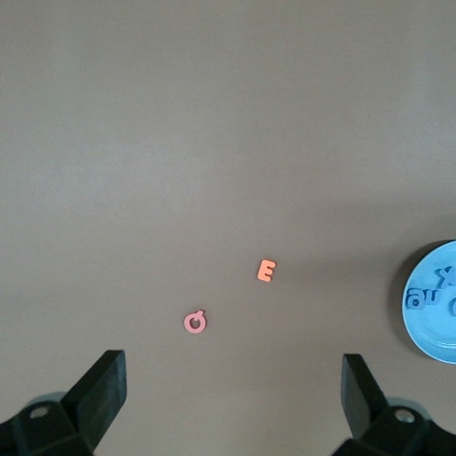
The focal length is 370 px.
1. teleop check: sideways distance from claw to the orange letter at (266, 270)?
Right 1 in
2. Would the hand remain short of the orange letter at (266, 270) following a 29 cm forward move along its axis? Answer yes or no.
Yes
